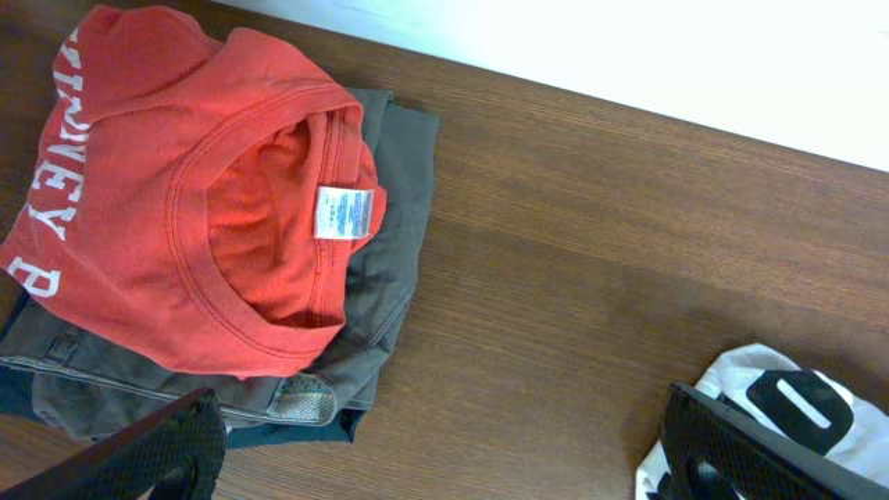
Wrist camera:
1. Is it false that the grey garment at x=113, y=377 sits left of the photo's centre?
no
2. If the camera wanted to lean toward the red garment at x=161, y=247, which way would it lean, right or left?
left
